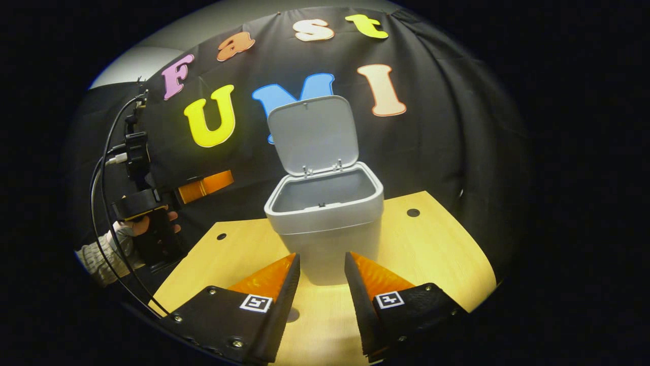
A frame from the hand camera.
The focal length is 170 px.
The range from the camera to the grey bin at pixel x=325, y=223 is 25.7 centimetres.
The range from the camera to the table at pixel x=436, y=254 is 36.0 centimetres.
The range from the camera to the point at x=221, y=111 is 55.9 centimetres.
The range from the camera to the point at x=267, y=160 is 67.2 centimetres.
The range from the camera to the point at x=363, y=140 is 63.8 centimetres.
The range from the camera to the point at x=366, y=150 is 65.7 centimetres.
